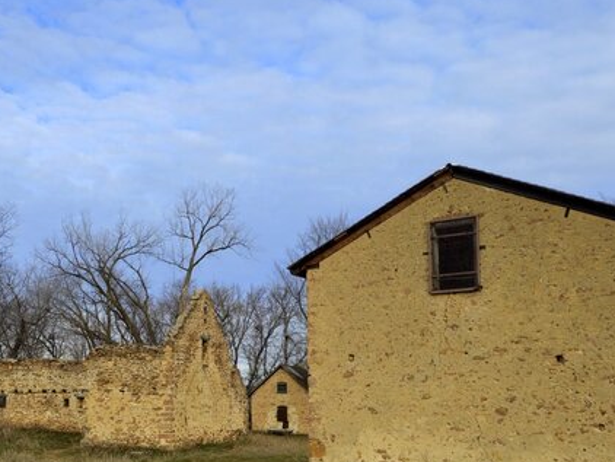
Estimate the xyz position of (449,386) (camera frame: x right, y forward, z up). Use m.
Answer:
(2.26, 11.55, -2.53)

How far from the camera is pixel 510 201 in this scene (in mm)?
11820

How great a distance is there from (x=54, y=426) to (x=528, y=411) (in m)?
16.9

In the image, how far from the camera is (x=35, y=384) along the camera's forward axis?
23.0m

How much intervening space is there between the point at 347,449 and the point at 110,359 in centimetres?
1109

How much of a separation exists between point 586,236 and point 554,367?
201 cm

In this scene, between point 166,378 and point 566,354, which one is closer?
point 566,354

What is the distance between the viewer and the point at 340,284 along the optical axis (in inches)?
506

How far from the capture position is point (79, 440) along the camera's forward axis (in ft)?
70.5

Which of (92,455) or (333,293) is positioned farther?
(92,455)

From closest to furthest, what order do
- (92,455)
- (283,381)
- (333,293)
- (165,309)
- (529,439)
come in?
1. (529,439)
2. (333,293)
3. (92,455)
4. (283,381)
5. (165,309)

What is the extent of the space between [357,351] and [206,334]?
12.0 meters

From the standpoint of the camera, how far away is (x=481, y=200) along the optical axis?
12.1 metres

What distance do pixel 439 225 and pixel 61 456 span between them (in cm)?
1263

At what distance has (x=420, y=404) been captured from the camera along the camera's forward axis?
11.7m

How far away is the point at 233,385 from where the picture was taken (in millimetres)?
25627

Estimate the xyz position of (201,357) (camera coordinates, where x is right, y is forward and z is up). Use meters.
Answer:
(-3.48, 22.95, -4.20)

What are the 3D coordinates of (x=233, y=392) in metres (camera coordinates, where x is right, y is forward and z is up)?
(-2.70, 25.57, -5.96)

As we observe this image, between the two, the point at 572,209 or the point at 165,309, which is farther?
the point at 165,309

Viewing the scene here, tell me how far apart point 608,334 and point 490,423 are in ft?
7.01

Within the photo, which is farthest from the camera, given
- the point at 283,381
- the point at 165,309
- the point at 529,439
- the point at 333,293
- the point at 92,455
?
the point at 165,309

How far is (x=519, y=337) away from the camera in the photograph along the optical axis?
11277 mm

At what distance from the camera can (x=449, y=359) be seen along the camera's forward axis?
11659 millimetres
